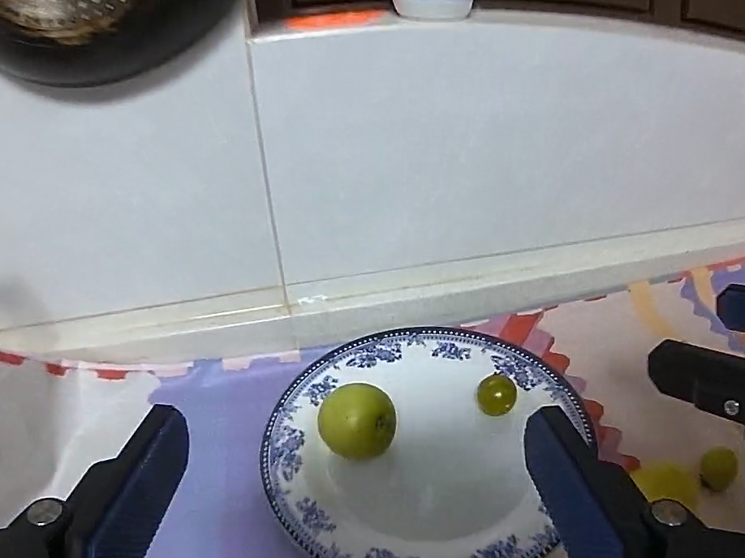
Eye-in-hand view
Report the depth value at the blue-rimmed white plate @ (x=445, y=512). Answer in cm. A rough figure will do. Looks like 27 centimetres.
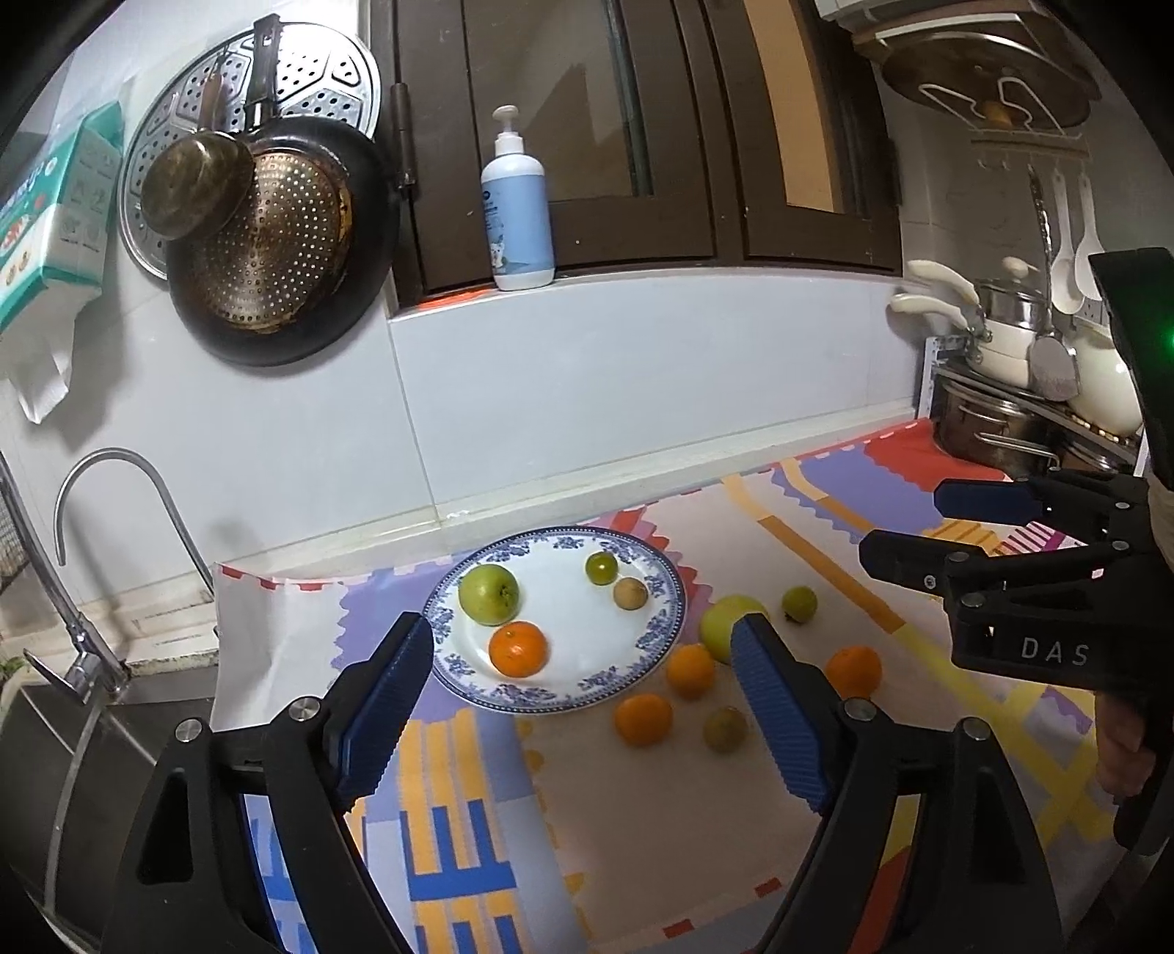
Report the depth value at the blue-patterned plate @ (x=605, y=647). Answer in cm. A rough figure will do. Looks like 32 centimetres.
